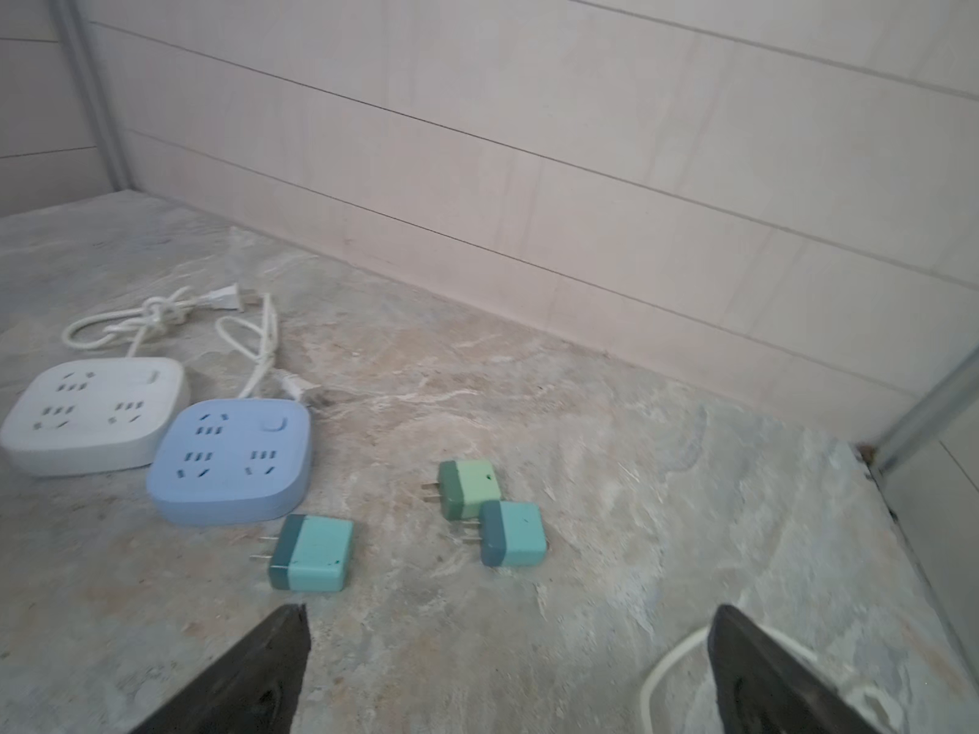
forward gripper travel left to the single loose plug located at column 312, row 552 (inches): 5.4
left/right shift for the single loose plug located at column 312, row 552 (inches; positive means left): 4.6
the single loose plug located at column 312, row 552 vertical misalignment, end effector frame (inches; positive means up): -4.7
